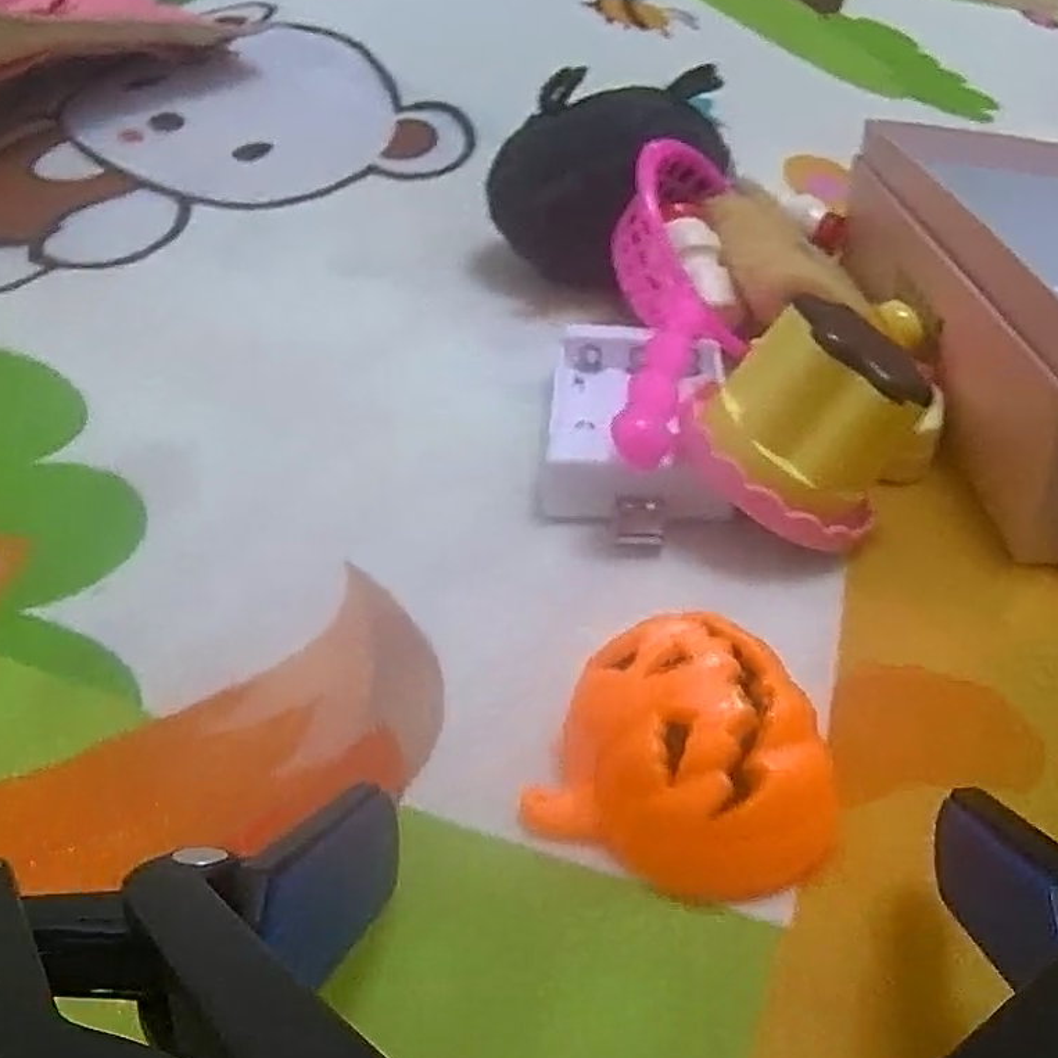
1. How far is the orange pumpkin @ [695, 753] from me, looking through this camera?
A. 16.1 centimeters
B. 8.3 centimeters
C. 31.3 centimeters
A
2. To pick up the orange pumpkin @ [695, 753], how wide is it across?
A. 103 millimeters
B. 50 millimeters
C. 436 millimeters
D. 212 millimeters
B
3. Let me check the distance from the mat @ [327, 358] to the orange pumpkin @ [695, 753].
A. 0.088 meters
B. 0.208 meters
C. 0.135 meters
B
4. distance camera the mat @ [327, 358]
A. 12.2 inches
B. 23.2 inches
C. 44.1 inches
A
